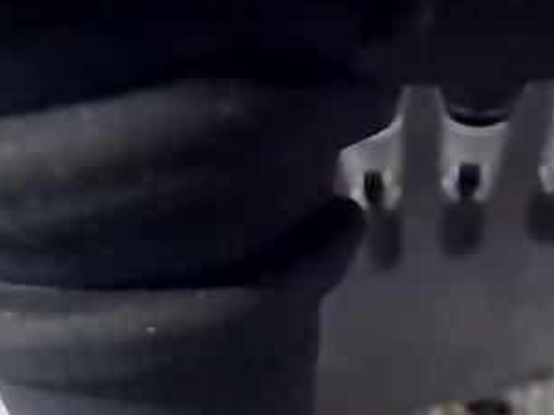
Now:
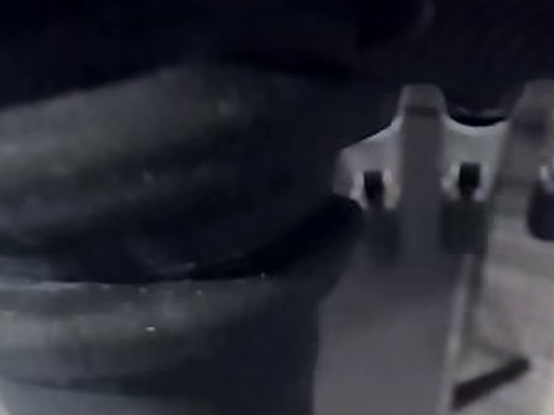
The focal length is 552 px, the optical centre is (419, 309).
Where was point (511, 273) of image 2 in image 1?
out of view
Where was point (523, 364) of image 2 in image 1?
out of view
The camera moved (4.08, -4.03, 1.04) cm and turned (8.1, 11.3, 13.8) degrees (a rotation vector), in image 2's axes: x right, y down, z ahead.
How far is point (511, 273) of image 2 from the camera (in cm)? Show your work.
In image 1: out of view, so can't triangulate
Depth ≈ 79.9 cm
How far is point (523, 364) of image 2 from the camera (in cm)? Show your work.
In image 1: out of view, so can't triangulate
Depth ≈ 80.5 cm
